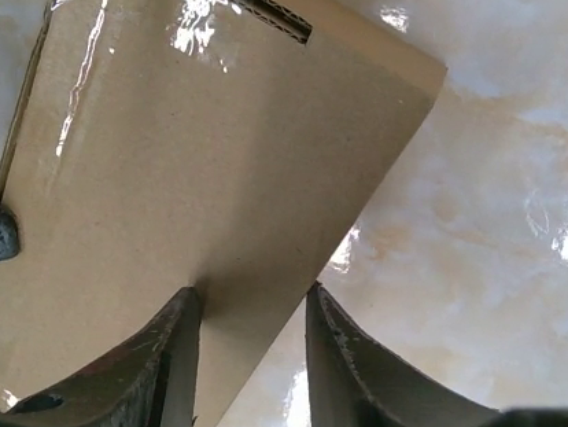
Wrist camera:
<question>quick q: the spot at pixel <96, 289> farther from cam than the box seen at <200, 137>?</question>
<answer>Yep.</answer>
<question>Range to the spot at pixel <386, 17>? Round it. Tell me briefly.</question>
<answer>It's 6 in away.</answer>
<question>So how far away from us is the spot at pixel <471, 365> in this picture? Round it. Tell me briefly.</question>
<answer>7 in from the camera.</answer>
